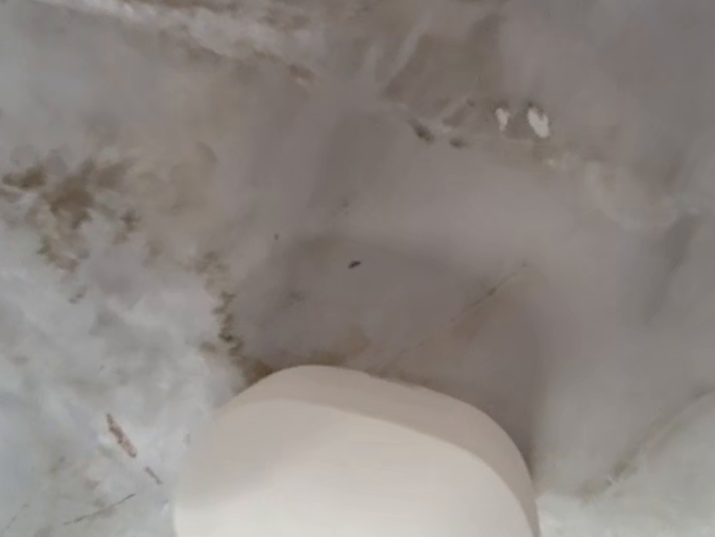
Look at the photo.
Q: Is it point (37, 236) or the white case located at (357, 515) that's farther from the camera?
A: Point (37, 236)
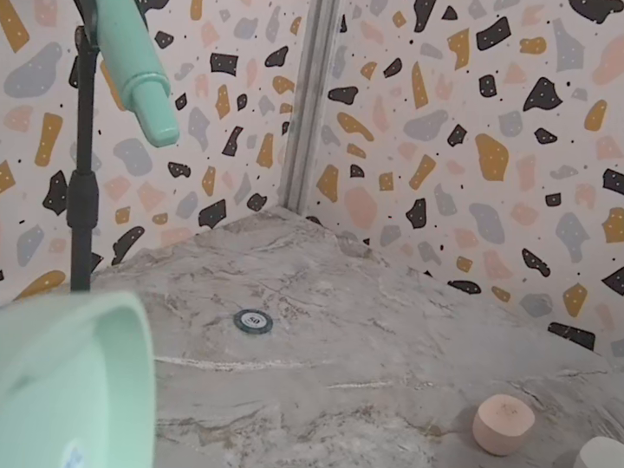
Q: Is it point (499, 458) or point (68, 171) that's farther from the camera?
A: Point (68, 171)
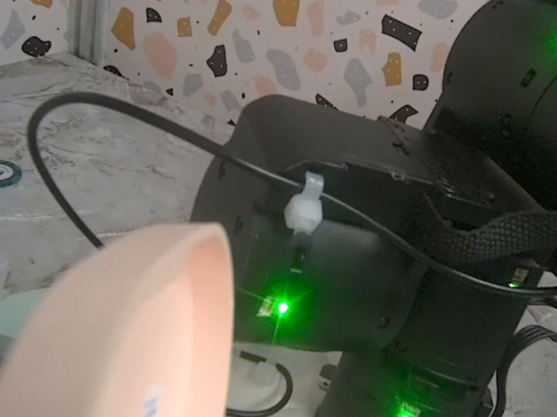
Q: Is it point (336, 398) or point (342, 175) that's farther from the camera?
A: Point (336, 398)
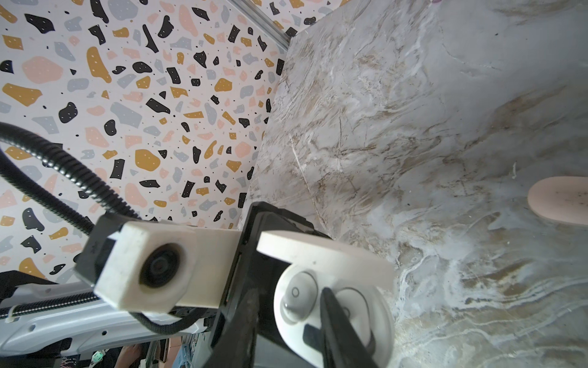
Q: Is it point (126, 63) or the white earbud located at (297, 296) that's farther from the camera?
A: Point (126, 63)
